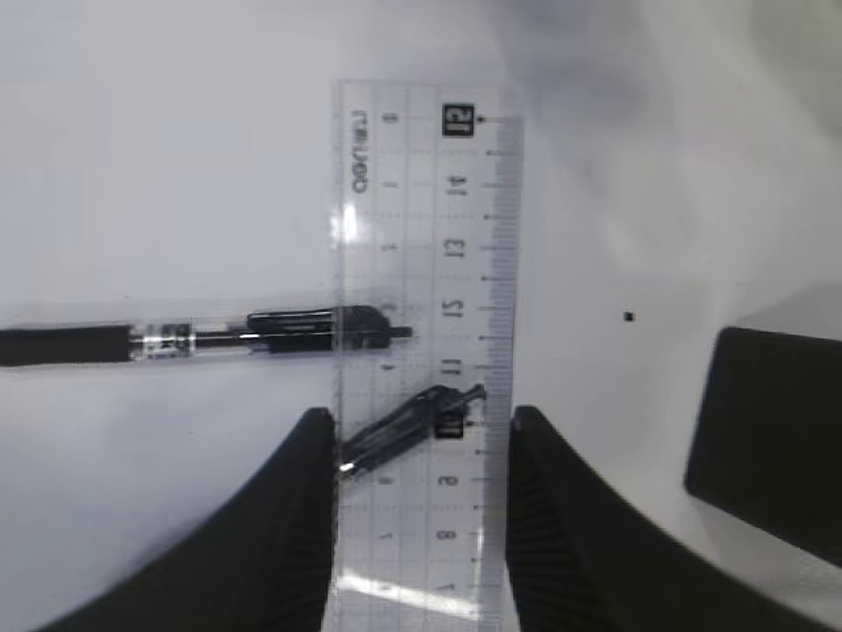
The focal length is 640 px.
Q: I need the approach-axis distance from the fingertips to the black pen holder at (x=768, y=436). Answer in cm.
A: In the gripper's forward direction, the gap from the tips to the black pen holder at (x=768, y=436) measures 9.6 cm.
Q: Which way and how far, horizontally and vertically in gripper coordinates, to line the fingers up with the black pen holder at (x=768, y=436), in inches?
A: To center the black pen holder at (x=768, y=436) on the tool axis, the gripper moves 5.2 in to the right and 3.0 in down.
